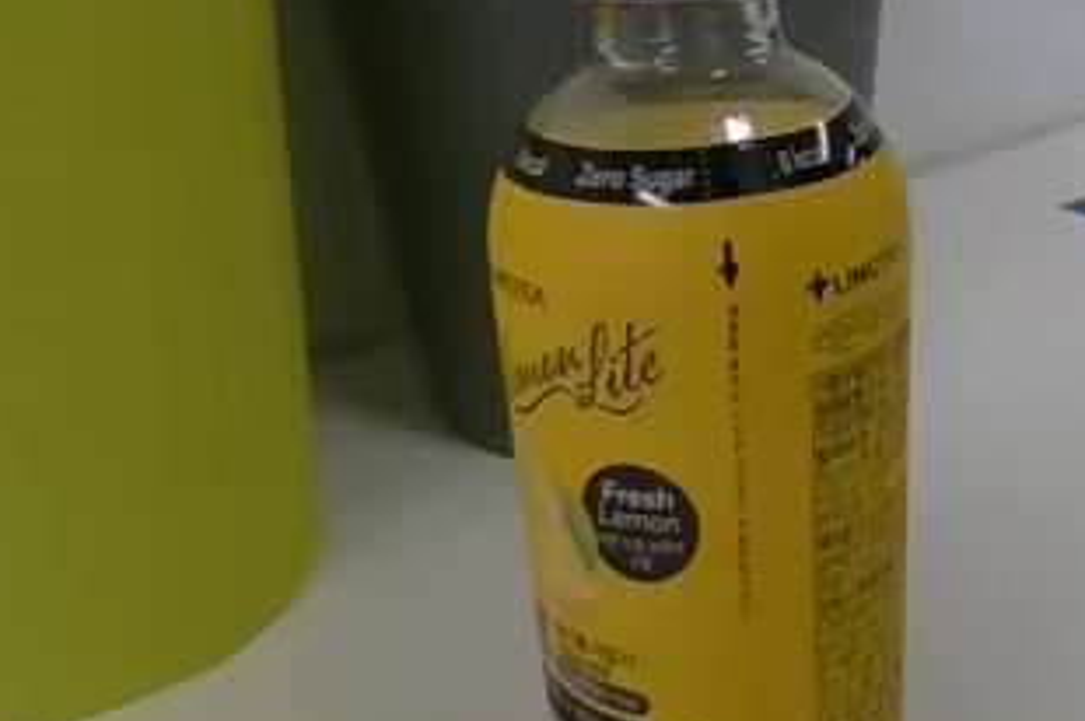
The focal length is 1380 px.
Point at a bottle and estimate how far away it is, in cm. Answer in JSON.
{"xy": [712, 491], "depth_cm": 19.3}
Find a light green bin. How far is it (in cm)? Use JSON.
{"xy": [54, 204], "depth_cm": 29.3}
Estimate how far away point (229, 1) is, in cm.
32.1
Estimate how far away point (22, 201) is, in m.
0.29
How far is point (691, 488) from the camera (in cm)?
19.3
